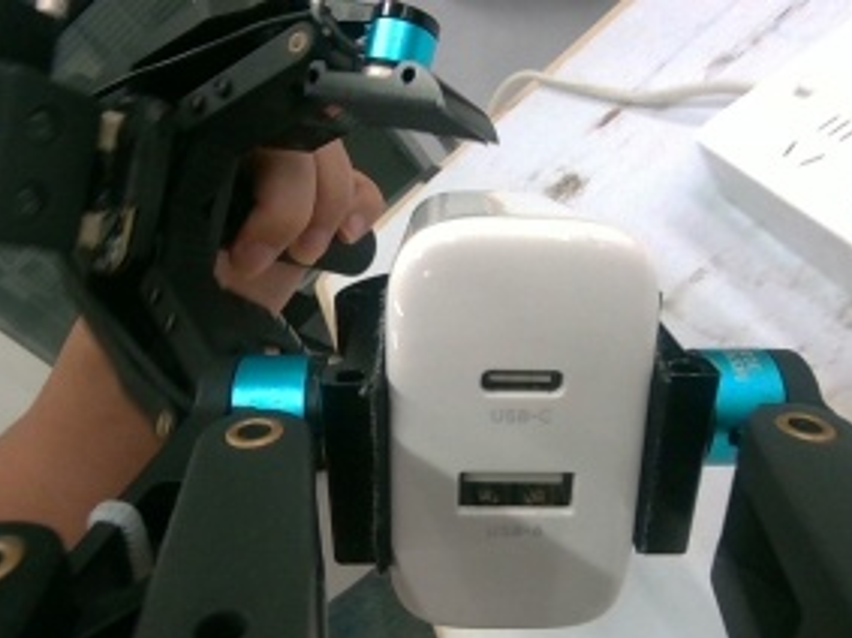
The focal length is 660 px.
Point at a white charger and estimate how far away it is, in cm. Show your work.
Location: (522, 287)
Endpoints: (389, 410), (645, 410)
Size in pixels = 645 - 389 = 256 px
Physical size: about 3.5 cm
Distance = focal length * physical size / size in pixels = 660 * 3.5 / 256 = 9.0 cm
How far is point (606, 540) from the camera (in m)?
0.094
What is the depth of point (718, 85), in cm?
34.1
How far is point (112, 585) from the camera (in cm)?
6.9
